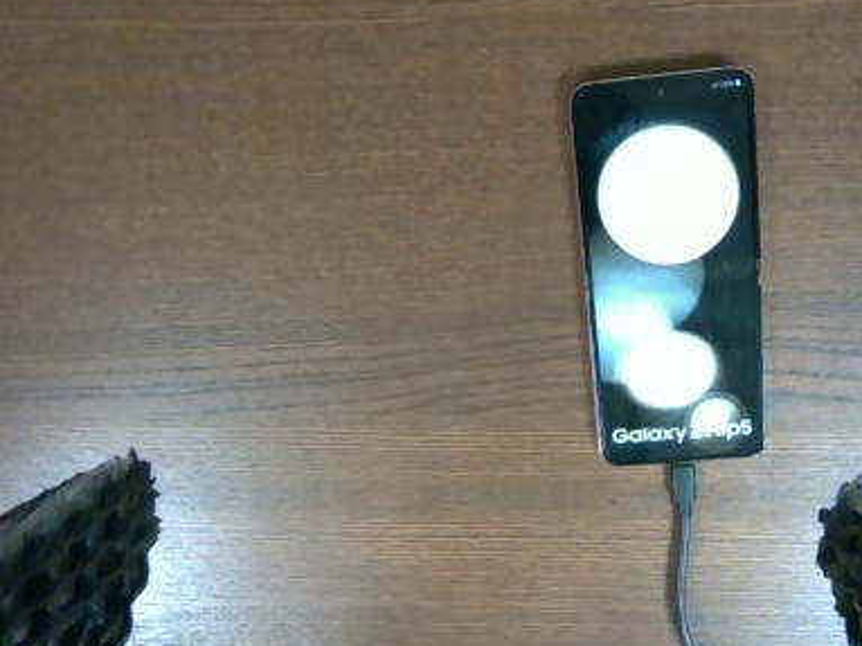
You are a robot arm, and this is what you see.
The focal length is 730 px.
Input: Compared with the jaws, is the phone @ column 667, row 183 on the left or the right?
Output: right
Input: how much further forward from fingertips to the phone @ column 667, row 183
Output: ~206 millimetres
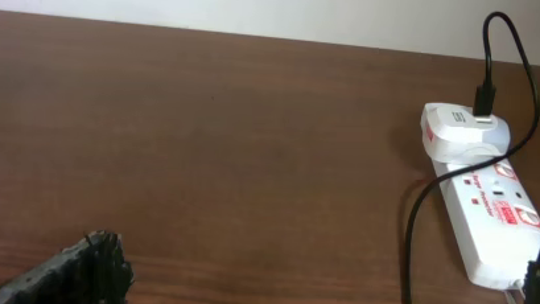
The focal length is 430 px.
Input: Compared with the jaws, is the white adapter @ column 499, row 228 on the left or the right?
Output: right
Input: how much further forward from fingertips to the white adapter @ column 499, row 228
Output: ~167 millimetres
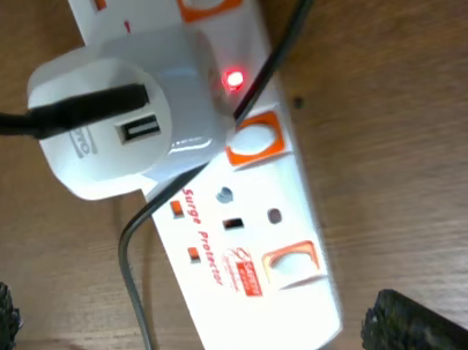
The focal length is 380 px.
Input: Compared with the jaws, is the white adapter @ column 133, row 150 on the left or the right?
Output: left
Input: how much further forward from fingertips to the white adapter @ column 133, row 150
Output: ~36 millimetres
